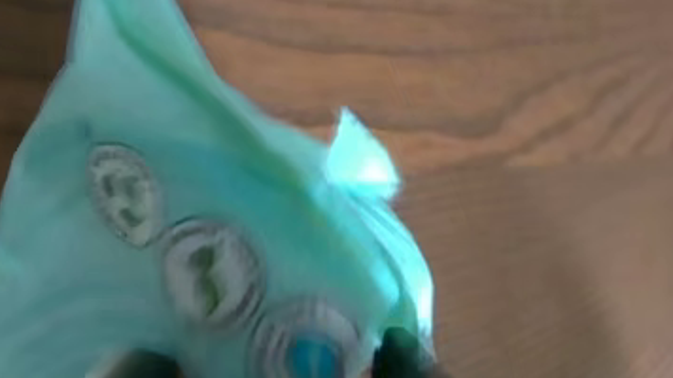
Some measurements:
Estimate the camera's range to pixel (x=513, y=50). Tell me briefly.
Looking through the camera, pixel (x=513, y=50) is about 29.8 centimetres away.
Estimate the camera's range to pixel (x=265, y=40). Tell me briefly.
Looking through the camera, pixel (x=265, y=40) is about 19.4 centimetres away.
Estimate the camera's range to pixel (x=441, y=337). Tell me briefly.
Looking through the camera, pixel (x=441, y=337) is about 25.5 centimetres away.
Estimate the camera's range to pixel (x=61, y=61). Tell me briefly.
Looking through the camera, pixel (x=61, y=61) is about 14.8 centimetres away.
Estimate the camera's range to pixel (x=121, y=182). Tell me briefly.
Looking through the camera, pixel (x=121, y=182) is about 11.6 centimetres away.
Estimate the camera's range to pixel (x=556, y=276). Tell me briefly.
Looking through the camera, pixel (x=556, y=276) is about 32.2 centimetres away.
